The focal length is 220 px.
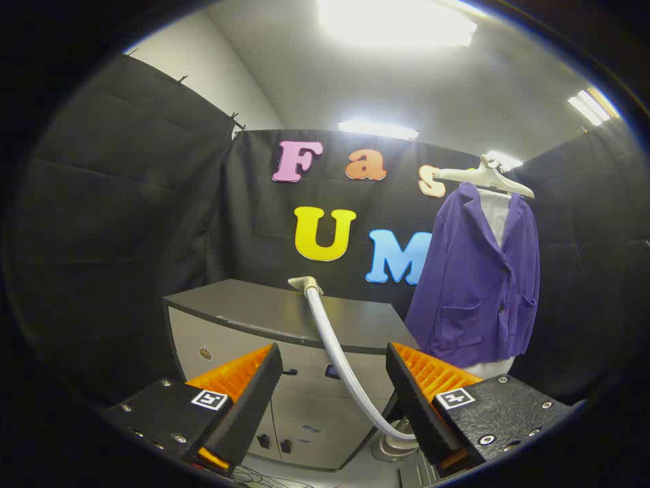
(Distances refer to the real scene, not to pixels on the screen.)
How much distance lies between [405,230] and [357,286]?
16.52 inches

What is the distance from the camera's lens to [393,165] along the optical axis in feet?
3.886

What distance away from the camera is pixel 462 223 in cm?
52.2

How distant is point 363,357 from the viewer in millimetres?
332

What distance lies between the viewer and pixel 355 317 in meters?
0.484

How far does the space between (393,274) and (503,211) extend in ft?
2.226

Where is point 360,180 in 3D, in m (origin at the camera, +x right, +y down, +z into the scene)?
(0.198, -0.412, 1.198)

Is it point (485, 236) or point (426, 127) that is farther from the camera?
point (426, 127)

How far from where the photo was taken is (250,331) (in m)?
0.365

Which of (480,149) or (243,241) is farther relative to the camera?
(480,149)

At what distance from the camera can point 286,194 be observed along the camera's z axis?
118.1cm

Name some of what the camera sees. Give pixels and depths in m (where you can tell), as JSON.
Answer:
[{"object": "grey cabinet", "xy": [273, 325], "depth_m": 0.382}, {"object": "pale hanger", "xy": [484, 177]}, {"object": "light hose", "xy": [337, 359], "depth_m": 0.304}, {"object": "purple jacket", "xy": [479, 291], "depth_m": 0.482}]

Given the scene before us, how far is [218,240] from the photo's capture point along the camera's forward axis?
1.093 m

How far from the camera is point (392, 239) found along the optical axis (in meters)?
1.114

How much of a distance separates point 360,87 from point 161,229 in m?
2.446

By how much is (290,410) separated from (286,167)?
1259 mm

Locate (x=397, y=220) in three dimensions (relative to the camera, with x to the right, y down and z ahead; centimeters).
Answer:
(38.3, -14.4, 112.4)

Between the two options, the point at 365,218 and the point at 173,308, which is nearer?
the point at 173,308
